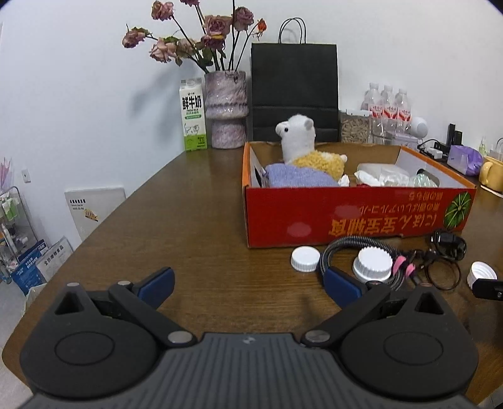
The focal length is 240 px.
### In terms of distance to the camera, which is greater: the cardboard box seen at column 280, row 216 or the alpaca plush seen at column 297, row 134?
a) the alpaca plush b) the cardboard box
a

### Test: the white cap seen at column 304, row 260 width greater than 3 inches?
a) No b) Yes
a

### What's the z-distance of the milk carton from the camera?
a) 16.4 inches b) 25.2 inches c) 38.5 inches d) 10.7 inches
b

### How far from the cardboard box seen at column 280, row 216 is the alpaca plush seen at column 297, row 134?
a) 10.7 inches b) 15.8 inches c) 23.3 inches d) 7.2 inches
d

